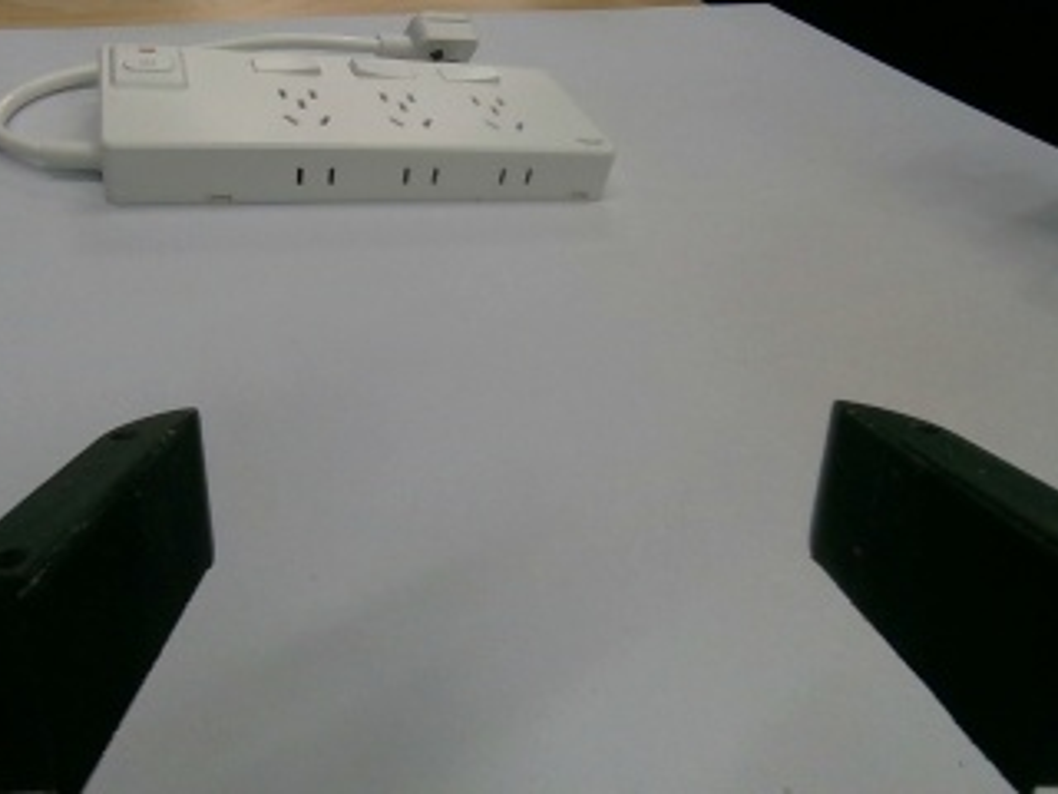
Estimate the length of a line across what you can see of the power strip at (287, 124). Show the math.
Real size ≈ 20.9 cm
Opposite edges: (104, 124), (590, 124)
Size in pixels = 590 - 104 = 486 px
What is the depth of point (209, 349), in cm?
22.3
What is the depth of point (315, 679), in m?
0.16
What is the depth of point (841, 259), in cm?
34.1
